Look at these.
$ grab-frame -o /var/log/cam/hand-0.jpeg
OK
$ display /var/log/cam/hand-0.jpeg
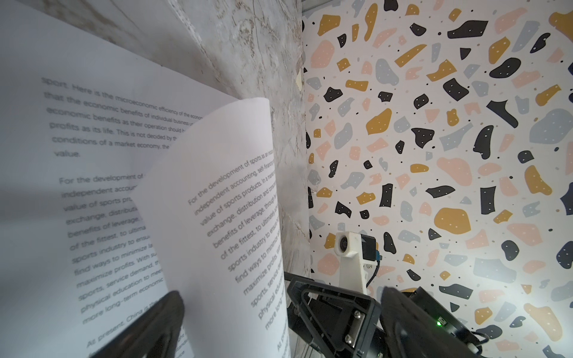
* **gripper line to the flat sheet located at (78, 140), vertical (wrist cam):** Up 6.2 centimeters.
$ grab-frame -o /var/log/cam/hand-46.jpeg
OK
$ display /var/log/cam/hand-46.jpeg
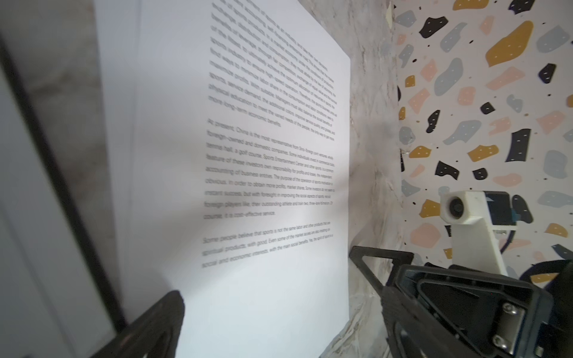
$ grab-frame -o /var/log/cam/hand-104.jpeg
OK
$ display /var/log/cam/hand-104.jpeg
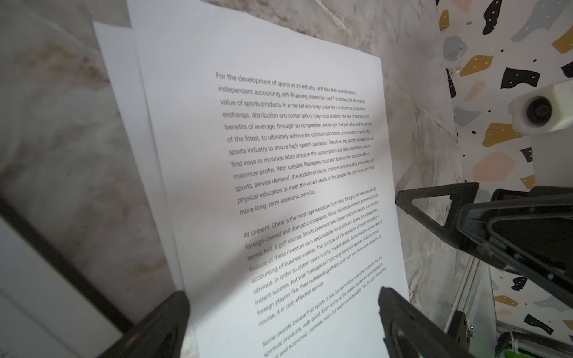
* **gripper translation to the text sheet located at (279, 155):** Left 0.0 centimeters / up 4.7 centimeters / forward 6.4 centimeters.
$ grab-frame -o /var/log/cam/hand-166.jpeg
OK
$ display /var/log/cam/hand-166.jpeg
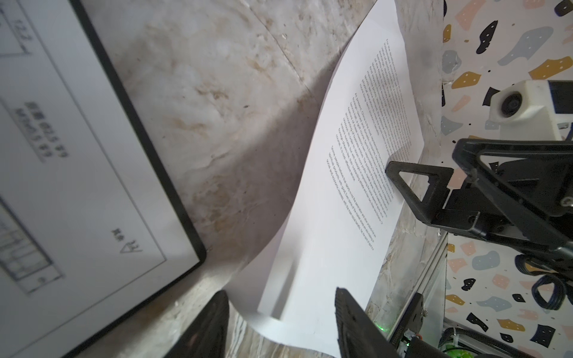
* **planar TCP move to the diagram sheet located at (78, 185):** Left 7.2 centimeters / up 5.6 centimeters.
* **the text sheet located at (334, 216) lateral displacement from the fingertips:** Right 4.9 centimeters.
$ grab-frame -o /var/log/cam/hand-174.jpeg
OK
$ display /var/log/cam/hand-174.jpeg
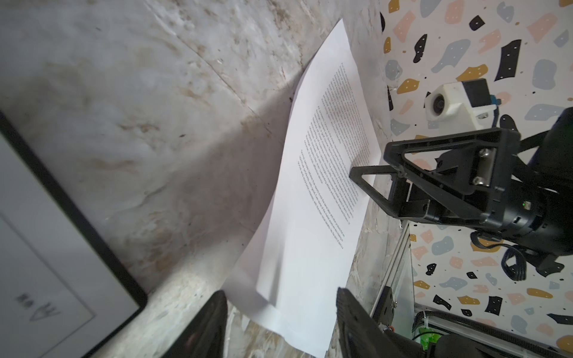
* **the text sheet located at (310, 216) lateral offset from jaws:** Right 3.0 centimeters.
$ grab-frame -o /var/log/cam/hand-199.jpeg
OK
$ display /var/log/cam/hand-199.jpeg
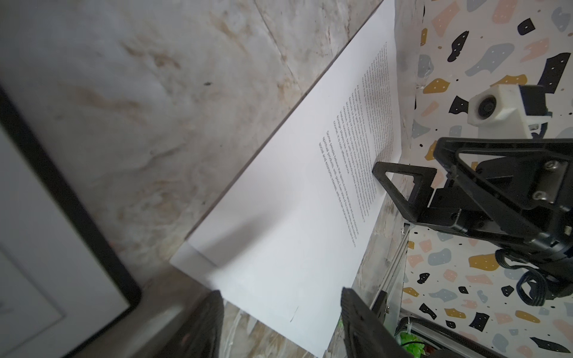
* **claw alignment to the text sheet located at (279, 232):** Left 0.0 centimeters / up 0.7 centimeters.
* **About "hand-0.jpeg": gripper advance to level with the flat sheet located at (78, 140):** 4.3 centimeters.
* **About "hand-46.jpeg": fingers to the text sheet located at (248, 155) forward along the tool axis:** 6.8 centimeters.
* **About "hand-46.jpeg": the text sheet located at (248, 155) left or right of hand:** Left.
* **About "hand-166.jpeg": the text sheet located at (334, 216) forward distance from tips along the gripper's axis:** 8.5 centimeters.
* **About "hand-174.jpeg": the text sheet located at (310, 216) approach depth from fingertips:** 10.5 centimeters.
